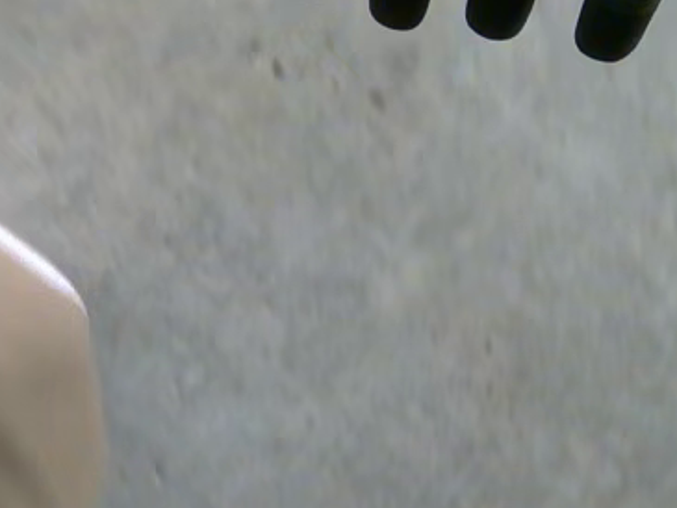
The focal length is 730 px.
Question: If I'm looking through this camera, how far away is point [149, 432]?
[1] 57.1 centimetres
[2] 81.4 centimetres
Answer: [1] 57.1 centimetres

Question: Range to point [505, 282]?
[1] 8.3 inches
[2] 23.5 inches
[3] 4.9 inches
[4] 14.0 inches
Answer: [2] 23.5 inches

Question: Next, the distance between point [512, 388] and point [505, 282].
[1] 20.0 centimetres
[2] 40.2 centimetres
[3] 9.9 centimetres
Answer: [3] 9.9 centimetres

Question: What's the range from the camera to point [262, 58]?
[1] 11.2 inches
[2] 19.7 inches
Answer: [2] 19.7 inches

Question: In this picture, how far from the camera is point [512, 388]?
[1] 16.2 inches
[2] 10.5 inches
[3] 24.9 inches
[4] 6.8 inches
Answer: [3] 24.9 inches

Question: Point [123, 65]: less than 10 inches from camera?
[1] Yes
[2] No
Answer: [2] No

